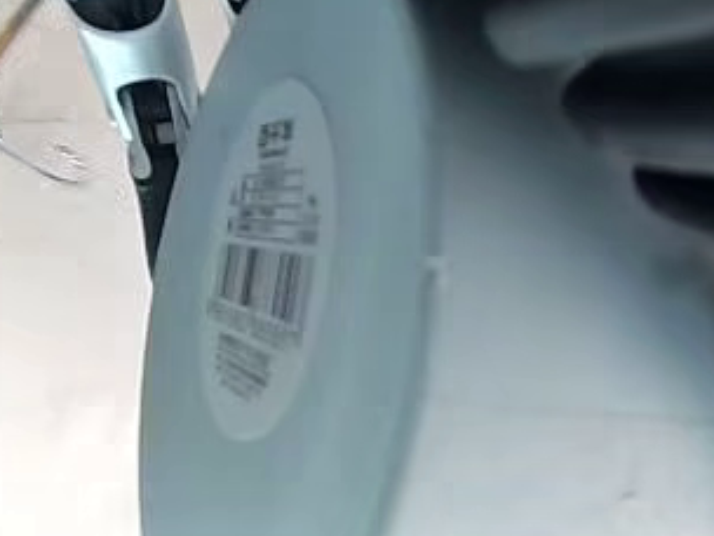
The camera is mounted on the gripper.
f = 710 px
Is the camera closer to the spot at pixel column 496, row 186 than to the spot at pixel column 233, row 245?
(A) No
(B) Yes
B
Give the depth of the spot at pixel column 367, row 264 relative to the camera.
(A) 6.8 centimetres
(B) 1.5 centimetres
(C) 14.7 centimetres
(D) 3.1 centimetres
A
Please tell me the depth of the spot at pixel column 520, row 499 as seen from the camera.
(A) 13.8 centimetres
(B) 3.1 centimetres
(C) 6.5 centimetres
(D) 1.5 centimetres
C
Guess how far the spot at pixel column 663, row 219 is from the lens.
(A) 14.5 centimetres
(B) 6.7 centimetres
B
